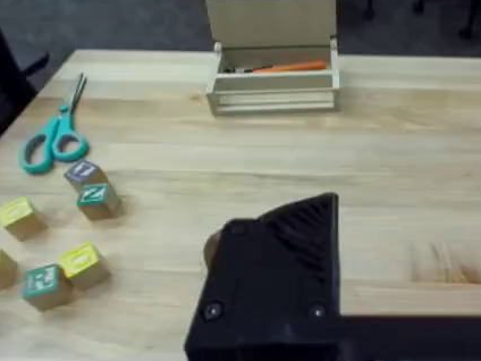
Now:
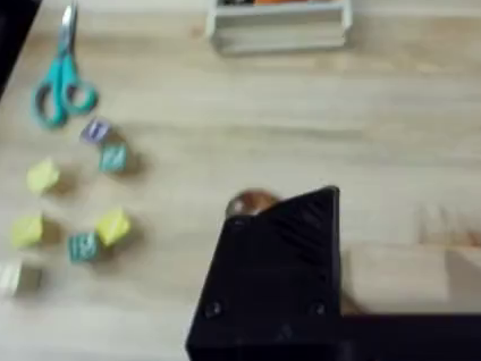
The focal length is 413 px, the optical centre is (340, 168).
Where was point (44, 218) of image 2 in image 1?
[3, 254]
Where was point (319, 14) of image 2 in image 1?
[311, 79]
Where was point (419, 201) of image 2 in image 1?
[409, 239]
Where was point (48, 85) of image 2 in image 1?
[41, 137]
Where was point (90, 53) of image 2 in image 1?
[90, 113]
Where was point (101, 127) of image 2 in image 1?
[86, 169]
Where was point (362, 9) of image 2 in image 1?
[350, 84]
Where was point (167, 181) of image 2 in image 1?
[146, 221]
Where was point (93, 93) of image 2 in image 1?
[85, 143]
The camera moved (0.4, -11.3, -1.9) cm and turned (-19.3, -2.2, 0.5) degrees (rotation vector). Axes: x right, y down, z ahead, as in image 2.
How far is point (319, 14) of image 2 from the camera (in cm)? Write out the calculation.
Same point in image 1: (311, 79)
Lens distortion: small
Corrected for the turn = (311, 79) rotated by (19.3, 2.2, -0.5) degrees = (322, -84)
Disparity in y = -84 - 14 = -98 px
Pixels from centre = -84 - 168 = -252 px
Depth = (focal length · move down - pixels from centre · move ahead) / disparity = (413 · (-11.3) - (-252) · (-1.9)) / (-98) = (-4666.9 - 478.8) / (-98) = -5145.7 / (-98) = 52.5 cm
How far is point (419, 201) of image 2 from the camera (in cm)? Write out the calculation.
Same point in image 1: (409, 239)
Lens distortion: small
Corrected for the turn = (409, 239) rotated by (19.3, 2.2, -0.5) degrees = (426, 98)
Disparity in y = 98 - 201 = -103 px
Pixels from centre = 98 - 168 = -70 px
Depth = (focal length · move down - pixels from centre · move ahead) / disparity = (413 · (-11.3) - (-70) · (-1.9)) / (-103) = (-4666.9 - 133) / (-103) = -4799.9 / (-103) = 46.6 cm
